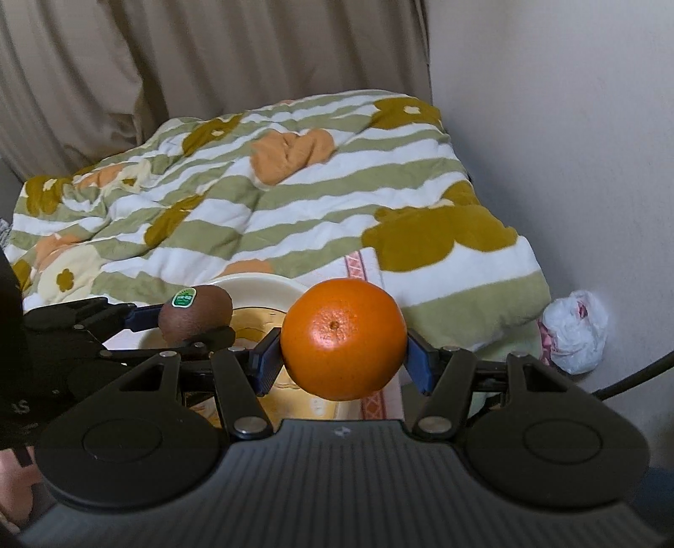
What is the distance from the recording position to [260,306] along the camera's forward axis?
0.268 meters

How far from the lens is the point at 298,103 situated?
1017 mm

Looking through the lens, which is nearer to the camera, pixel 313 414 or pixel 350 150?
pixel 313 414

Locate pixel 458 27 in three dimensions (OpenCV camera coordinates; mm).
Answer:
(334, -669, 667)

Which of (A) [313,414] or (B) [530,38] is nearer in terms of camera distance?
(A) [313,414]

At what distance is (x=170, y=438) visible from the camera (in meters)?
0.047

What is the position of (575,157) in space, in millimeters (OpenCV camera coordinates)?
(433, -193, 439)

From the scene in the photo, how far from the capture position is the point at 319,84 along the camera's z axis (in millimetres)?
1148

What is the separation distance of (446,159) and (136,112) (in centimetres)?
114.3

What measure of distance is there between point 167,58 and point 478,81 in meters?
1.116

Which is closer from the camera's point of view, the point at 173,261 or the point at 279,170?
the point at 173,261

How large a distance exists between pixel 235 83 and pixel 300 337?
1305 millimetres

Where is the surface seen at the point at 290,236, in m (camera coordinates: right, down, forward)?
(-0.094, -0.047, 0.575)

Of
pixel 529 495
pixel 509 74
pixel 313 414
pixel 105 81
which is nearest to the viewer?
pixel 529 495

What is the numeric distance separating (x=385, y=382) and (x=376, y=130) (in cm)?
78.9

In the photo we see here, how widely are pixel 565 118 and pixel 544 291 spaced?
34.9 centimetres

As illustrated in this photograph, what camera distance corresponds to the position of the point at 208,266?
0.569 meters

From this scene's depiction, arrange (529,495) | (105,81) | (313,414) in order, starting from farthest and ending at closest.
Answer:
(105,81), (313,414), (529,495)

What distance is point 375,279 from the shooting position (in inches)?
11.28

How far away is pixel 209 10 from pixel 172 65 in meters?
0.264

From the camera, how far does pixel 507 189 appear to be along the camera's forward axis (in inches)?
28.93

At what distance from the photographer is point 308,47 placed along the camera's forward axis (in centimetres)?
100.8

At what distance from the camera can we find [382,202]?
0.610 metres
